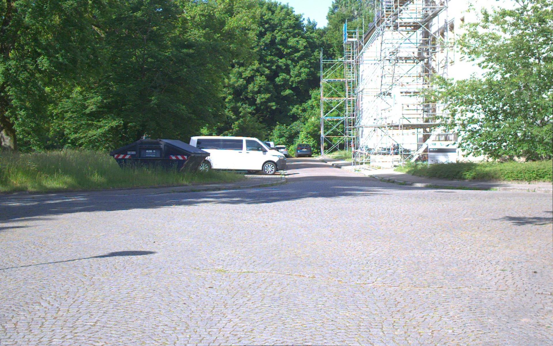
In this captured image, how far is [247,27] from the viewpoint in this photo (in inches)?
3139

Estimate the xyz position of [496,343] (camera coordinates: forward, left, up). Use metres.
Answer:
(7.48, -1.68, -1.31)

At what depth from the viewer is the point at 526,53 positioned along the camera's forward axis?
3801cm

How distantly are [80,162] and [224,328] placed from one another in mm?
28150

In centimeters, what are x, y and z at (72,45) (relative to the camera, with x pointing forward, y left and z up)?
(5142, 1053, 638)

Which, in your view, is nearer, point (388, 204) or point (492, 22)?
point (388, 204)

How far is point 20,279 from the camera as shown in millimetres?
10849

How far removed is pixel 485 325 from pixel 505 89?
103 feet

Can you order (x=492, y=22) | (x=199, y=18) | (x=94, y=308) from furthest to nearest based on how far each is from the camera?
(x=199, y=18) > (x=492, y=22) > (x=94, y=308)

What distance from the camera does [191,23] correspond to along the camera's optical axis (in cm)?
7906

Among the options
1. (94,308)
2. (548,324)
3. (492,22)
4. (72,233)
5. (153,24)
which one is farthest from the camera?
(153,24)

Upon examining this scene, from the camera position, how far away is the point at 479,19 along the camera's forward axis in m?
40.4

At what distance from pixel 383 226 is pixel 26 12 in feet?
126

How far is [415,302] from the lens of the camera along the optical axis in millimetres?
9096

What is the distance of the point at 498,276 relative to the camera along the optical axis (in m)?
10.8

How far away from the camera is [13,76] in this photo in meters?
50.4

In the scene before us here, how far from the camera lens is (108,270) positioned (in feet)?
37.6

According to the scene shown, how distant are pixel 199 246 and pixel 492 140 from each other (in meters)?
27.9

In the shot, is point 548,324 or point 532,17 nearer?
point 548,324

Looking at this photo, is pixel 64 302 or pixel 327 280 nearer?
pixel 64 302

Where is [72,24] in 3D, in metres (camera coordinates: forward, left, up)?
(55.10, 11.27, 8.04)

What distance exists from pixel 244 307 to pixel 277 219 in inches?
367

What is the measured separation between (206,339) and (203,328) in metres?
0.38
